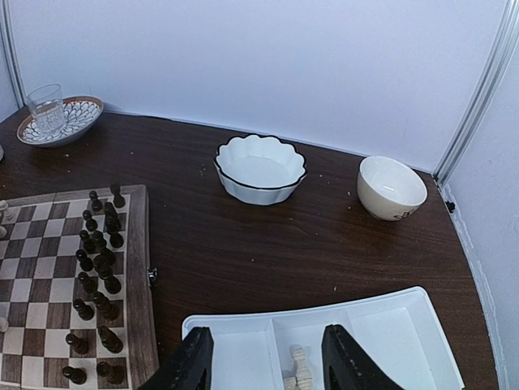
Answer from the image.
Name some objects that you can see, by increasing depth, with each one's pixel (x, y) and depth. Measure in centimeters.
1. black chess piece: [75, 375]; 16.0 cm
2. black chess piece: [115, 374]; 17.4 cm
3. black chess piece: [109, 340]; 18.1 cm
4. wooden chess board: [45, 344]; 18.1 cm
5. black chess piece: [80, 346]; 18.3 cm
6. black chess piece: [85, 312]; 20.9 cm
7. black chess piece: [109, 311]; 22.0 cm
8. black chess piece: [89, 285]; 23.3 cm
9. black chess piece: [86, 264]; 25.2 cm
10. black chess piece: [111, 257]; 26.6 cm
11. black chess piece: [89, 245]; 27.0 cm
12. white divided tray: [401, 331]; 27.0 cm
13. black chess piece: [91, 223]; 29.0 cm
14. black chess piece: [96, 204]; 31.4 cm
15. black chess piece: [118, 201]; 32.4 cm
16. clear glass cup: [45, 103]; 40.4 cm
17. white round bowl: [389, 190]; 43.3 cm
18. white scalloped bowl: [252, 169]; 45.0 cm
19. patterned plate: [81, 112]; 52.3 cm

